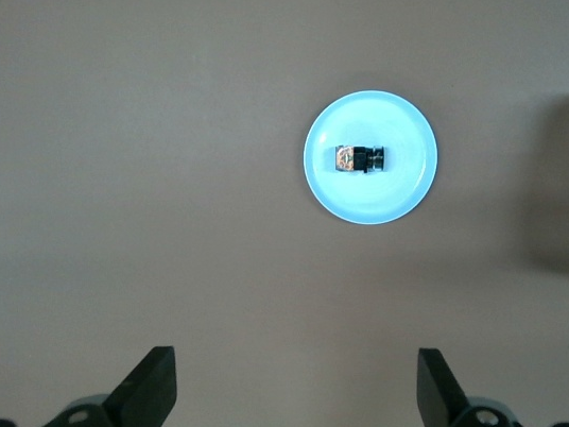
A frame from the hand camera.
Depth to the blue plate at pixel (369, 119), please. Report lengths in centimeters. 58.0 centimeters
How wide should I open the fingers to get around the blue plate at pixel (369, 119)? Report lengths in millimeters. 187 millimeters
